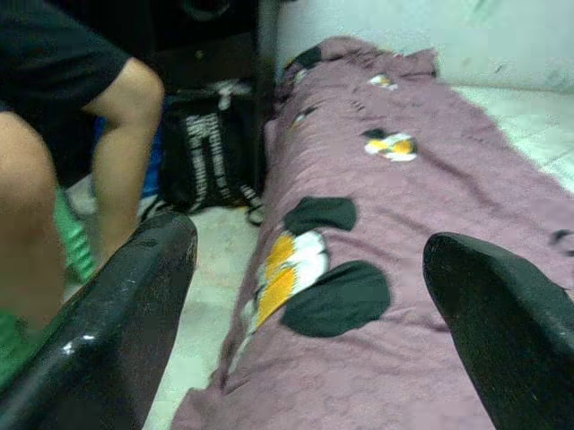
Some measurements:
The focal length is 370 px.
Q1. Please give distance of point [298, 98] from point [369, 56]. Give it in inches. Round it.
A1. 14

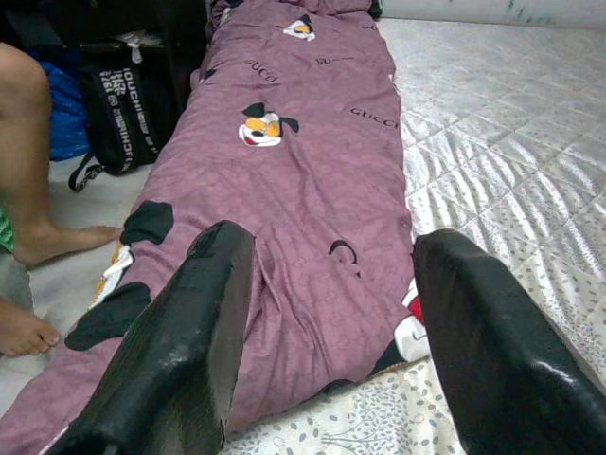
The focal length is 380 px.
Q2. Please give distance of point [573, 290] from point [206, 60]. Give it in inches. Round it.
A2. 38

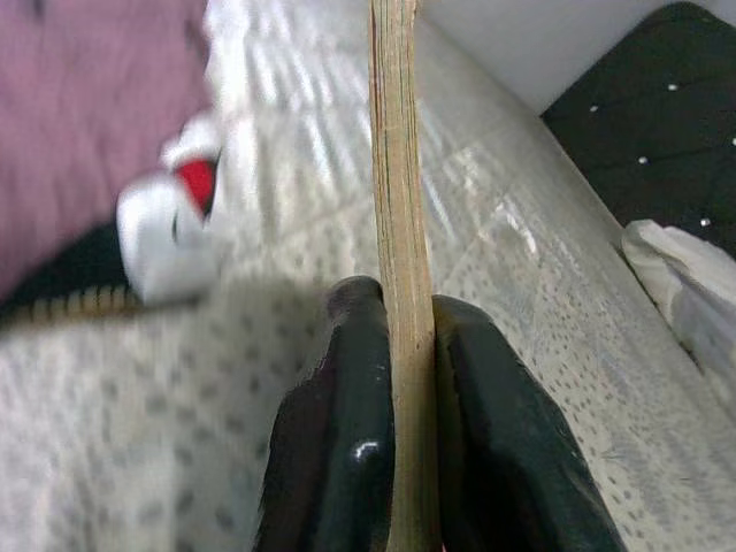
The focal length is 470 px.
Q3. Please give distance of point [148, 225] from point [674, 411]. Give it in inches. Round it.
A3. 26

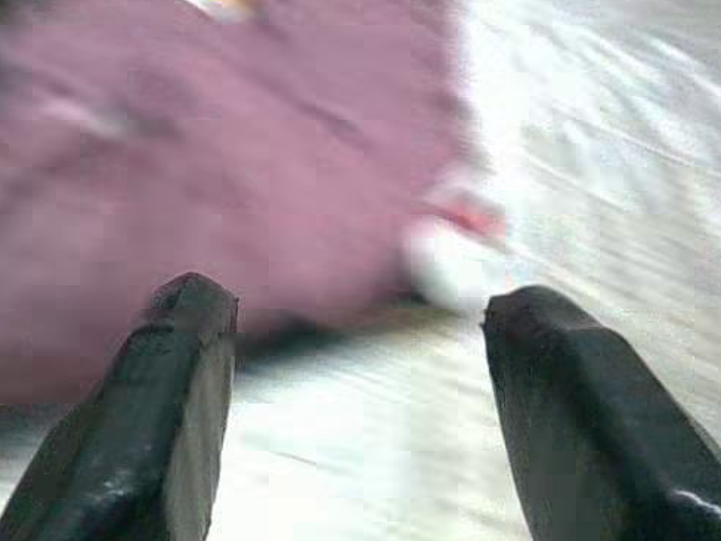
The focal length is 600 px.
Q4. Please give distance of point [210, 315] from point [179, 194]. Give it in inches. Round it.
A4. 7

